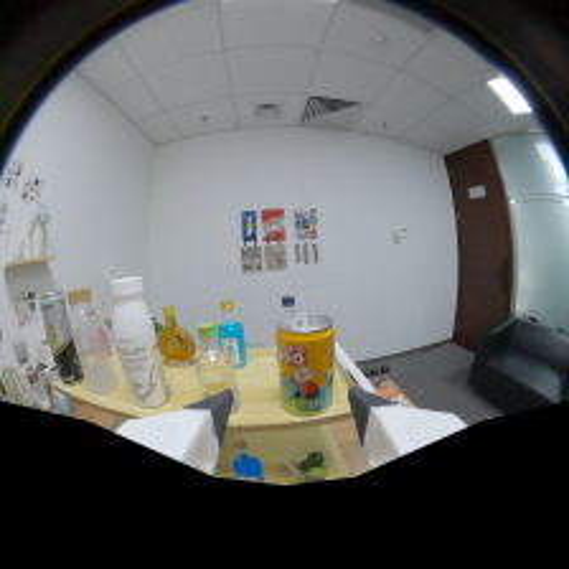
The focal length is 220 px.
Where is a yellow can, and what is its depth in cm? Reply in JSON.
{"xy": [306, 364], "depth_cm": 18.2}
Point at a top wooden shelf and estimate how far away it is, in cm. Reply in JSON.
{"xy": [260, 405], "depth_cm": 21.6}
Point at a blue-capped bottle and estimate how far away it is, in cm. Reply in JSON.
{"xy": [229, 341], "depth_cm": 29.2}
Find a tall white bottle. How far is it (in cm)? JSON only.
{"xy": [133, 341], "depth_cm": 18.1}
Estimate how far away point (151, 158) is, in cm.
169.1
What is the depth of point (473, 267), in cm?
193.4
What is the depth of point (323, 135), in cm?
188.2
